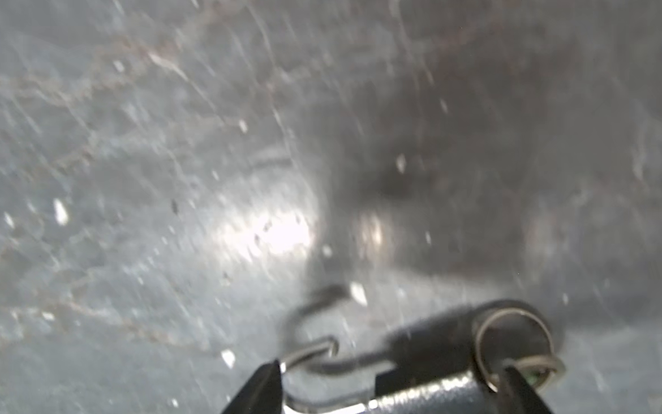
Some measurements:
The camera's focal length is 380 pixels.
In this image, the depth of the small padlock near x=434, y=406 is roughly 112 mm.
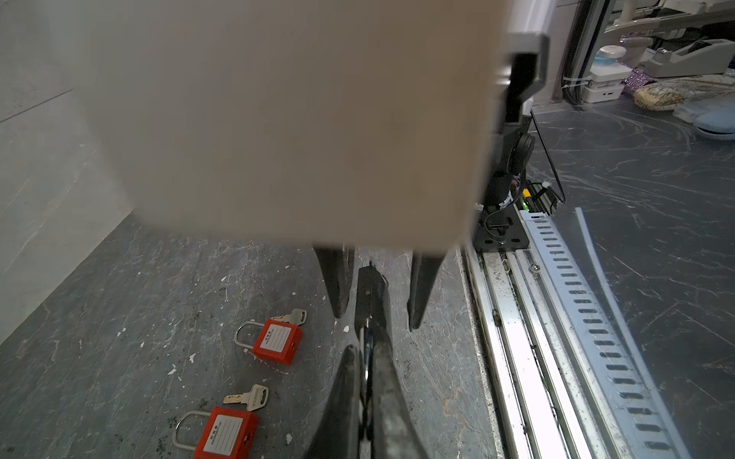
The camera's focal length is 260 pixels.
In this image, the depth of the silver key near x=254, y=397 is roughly 286 mm.
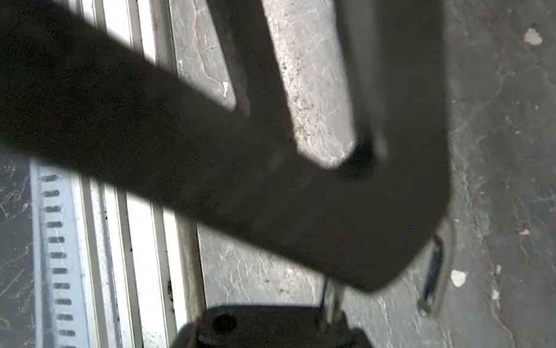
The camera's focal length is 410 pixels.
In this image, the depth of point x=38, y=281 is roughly 326 mm.
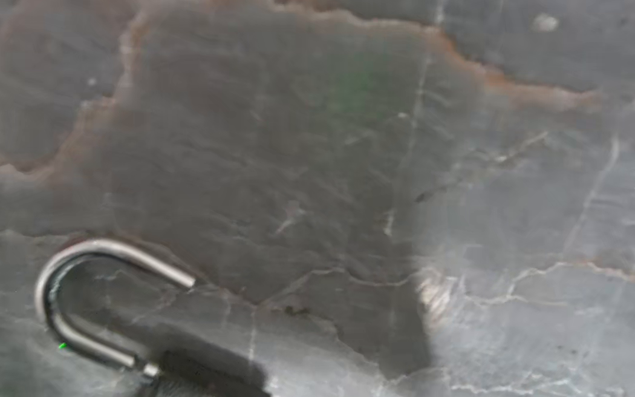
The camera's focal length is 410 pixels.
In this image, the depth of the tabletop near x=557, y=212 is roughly 92 mm.
